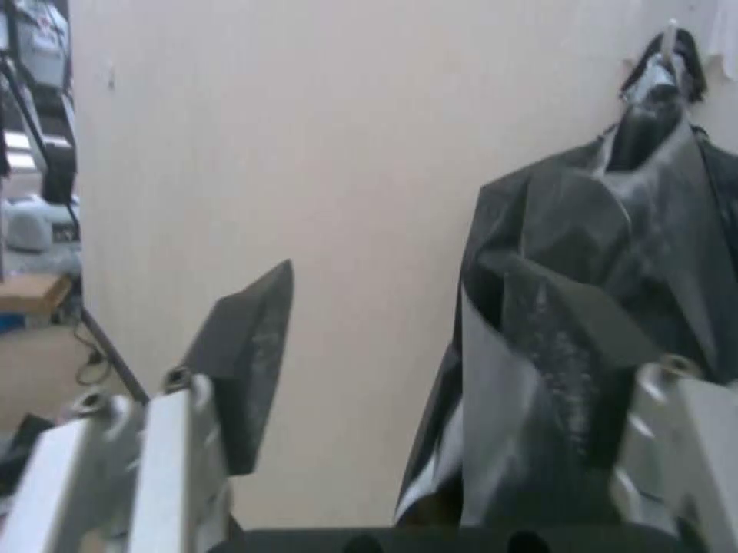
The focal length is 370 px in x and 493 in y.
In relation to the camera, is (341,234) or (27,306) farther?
(27,306)

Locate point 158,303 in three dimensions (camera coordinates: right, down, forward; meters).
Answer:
(-0.566, 0.058, 0.991)

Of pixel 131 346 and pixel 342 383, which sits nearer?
pixel 342 383

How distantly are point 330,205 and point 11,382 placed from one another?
4.131ft

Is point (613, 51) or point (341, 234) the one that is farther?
point (341, 234)

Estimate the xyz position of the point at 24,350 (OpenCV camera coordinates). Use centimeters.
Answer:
(-118.4, 19.5, 126.1)

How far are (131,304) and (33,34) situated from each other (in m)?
1.50

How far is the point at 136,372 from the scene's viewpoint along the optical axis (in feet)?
3.86

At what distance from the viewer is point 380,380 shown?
0.49m

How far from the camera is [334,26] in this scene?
46.7cm

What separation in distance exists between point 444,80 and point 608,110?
0.496 feet

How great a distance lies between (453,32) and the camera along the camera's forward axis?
0.37 metres

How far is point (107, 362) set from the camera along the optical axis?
4.207 ft

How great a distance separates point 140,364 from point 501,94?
1198 mm

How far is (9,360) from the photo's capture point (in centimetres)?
121.4

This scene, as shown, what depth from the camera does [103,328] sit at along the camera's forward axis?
4.551 feet

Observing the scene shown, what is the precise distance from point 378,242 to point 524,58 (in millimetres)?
217

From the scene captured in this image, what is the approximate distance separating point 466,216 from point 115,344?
4.529 feet

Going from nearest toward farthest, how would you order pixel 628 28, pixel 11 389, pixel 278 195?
pixel 628 28 → pixel 278 195 → pixel 11 389

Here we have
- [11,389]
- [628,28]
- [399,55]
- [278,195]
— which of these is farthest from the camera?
[11,389]

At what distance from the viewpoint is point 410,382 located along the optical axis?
1.500 feet

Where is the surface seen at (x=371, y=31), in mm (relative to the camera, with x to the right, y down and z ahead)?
(1, -211, 430)

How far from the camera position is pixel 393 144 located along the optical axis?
16.92 inches
